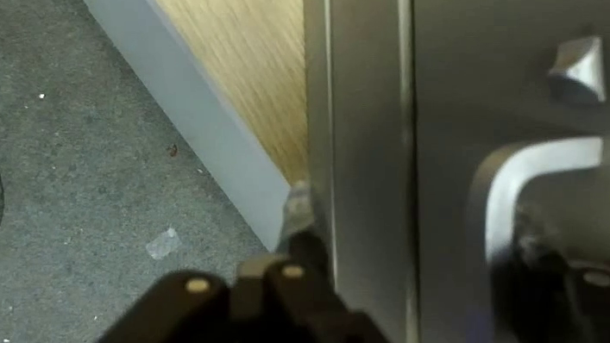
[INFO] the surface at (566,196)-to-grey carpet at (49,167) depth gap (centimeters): 101.9
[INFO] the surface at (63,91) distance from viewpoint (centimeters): 118.2
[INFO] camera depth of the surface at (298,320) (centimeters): 10.3
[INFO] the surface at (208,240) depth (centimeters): 130.4
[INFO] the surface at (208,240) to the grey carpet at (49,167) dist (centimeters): 34.3
